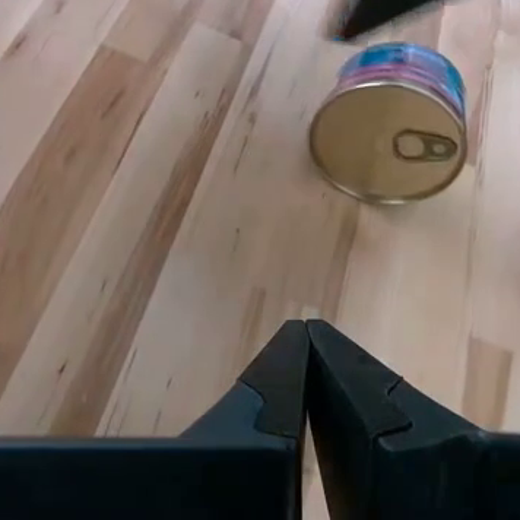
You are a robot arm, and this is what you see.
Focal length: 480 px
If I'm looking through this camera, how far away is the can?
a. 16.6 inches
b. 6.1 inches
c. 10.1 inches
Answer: c. 10.1 inches
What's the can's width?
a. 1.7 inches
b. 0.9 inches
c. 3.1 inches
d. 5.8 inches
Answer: c. 3.1 inches
